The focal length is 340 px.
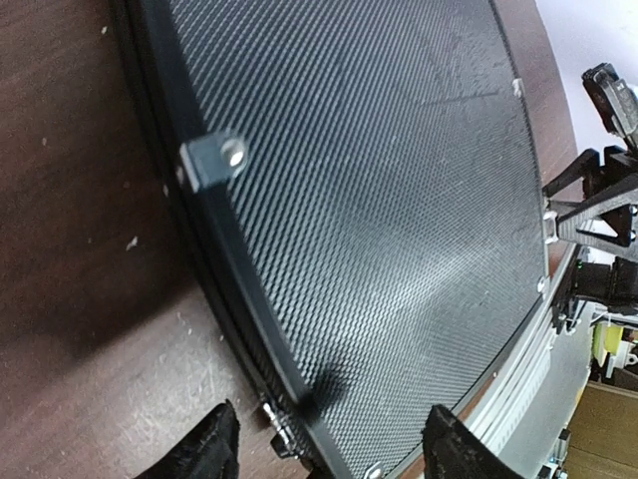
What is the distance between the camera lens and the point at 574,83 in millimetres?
410

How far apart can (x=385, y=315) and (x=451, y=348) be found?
49 mm

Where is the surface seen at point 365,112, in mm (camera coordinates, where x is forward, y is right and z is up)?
(100, 12, 44)

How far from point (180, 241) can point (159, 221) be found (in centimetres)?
1.2

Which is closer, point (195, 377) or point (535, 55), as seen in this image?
point (195, 377)

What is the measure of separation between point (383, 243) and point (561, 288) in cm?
43.6

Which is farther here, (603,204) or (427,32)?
(603,204)

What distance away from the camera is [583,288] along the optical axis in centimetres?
40.7

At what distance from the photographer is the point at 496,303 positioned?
160 mm

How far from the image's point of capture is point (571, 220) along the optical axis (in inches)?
7.75

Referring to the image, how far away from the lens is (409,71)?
11.1 centimetres

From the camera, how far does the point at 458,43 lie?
0.13m

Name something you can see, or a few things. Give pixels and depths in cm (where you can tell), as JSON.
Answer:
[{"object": "small hinge", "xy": [278, 424]}, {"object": "textured lid", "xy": [379, 199], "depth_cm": 10.6}]

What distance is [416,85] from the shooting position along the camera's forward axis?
113 millimetres

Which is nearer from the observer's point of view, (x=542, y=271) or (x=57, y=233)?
(x=57, y=233)

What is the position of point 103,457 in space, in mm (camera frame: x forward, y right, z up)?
(110, -103, -95)

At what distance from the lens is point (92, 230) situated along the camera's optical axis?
108 mm

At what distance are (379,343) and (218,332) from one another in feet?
0.24
